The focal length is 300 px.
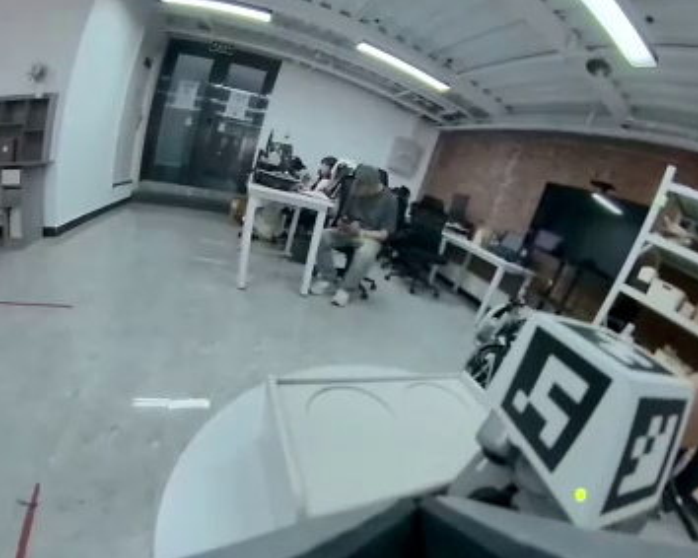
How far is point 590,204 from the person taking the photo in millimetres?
2136

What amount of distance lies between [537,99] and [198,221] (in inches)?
176.31

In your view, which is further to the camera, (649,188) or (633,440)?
(649,188)

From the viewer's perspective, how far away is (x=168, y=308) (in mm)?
1746

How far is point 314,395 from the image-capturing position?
0.268 m

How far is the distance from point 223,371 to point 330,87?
15.810ft

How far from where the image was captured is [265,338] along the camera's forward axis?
5.592 feet

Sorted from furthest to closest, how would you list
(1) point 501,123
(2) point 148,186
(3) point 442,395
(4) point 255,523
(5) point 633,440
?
1. (2) point 148,186
2. (1) point 501,123
3. (3) point 442,395
4. (4) point 255,523
5. (5) point 633,440

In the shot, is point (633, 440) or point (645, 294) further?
point (645, 294)

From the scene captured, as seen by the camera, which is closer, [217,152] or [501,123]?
[501,123]

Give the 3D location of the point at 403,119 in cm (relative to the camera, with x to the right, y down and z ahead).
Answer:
(84.6, -280.8, 505.5)

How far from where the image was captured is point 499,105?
379.5 cm

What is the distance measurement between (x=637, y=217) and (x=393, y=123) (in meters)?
4.200

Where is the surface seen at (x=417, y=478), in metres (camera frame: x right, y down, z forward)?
(0.049, 0.154, 0.192)

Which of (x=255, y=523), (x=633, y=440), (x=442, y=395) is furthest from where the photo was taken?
(x=442, y=395)

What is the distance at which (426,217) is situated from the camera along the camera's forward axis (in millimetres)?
3647

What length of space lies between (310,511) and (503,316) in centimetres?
269.3

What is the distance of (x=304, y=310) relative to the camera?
2187mm

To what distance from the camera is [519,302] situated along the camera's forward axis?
7.933 ft

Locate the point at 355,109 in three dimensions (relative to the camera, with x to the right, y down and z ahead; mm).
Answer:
(41, -2812, 4859)

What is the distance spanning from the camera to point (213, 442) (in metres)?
0.256

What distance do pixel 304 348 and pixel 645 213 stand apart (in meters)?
2.702

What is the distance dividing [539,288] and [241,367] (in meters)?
2.899
